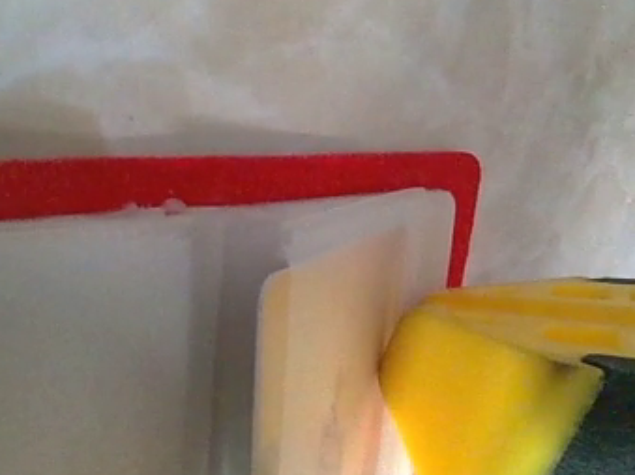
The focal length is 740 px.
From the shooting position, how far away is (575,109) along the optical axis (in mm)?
186

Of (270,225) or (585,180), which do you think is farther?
(585,180)

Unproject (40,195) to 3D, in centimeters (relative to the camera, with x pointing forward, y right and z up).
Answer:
(7.6, -2.9, 0.4)

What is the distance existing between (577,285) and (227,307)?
0.237ft

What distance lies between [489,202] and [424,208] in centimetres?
3.4

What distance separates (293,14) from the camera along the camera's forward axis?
102mm

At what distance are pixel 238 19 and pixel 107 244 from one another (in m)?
0.03

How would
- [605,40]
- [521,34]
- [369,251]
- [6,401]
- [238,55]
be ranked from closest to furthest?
[6,401], [238,55], [369,251], [521,34], [605,40]

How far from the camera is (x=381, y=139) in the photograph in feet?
0.41

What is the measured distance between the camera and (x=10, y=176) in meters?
0.07

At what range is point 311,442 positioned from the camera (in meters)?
0.11

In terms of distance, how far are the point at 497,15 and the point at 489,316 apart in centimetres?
6.3

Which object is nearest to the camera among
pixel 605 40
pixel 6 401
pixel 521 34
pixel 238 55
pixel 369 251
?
pixel 6 401

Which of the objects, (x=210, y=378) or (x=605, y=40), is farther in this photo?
(x=605, y=40)

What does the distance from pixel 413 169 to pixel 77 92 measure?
6.8 centimetres

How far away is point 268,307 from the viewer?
93mm

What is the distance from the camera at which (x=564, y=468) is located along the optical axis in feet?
0.30

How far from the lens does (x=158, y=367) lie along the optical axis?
0.09 meters

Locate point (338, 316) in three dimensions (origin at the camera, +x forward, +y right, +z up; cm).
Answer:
(11.2, 0.3, -1.2)

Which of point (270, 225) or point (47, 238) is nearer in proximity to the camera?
point (47, 238)

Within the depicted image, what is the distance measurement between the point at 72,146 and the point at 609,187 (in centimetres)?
17.7

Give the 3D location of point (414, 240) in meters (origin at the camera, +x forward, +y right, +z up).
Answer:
(0.131, 0.017, -0.001)

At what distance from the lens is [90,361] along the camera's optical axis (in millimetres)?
83
